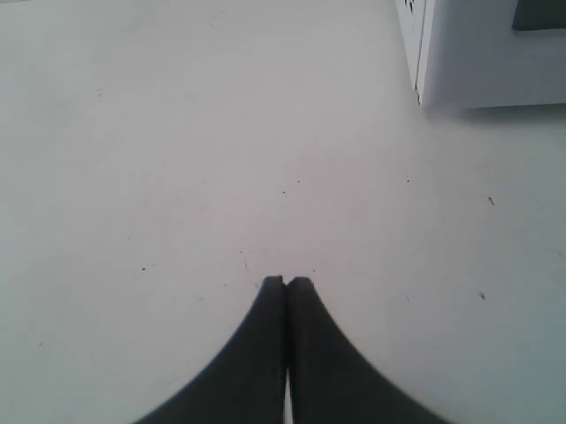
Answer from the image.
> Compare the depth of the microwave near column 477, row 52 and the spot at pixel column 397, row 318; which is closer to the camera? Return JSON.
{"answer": "spot at pixel column 397, row 318"}
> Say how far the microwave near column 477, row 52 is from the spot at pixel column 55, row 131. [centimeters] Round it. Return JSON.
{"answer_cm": 36}
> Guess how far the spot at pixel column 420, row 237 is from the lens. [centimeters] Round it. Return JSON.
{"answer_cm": 27}
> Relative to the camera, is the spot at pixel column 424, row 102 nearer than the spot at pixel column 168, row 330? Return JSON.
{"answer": false}
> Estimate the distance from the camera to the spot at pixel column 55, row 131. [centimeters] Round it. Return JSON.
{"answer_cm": 41}
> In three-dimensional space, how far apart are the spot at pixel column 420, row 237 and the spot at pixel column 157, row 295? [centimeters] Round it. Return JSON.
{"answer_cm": 16}
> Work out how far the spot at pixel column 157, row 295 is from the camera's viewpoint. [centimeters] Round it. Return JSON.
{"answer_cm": 26}
